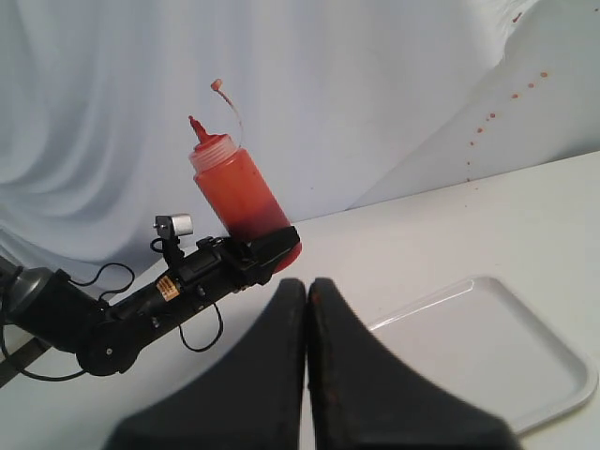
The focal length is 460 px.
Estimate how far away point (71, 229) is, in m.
1.276
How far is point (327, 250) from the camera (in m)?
0.788
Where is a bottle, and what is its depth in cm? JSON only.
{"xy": [239, 193], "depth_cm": 45.5}
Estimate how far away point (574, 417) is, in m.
0.323
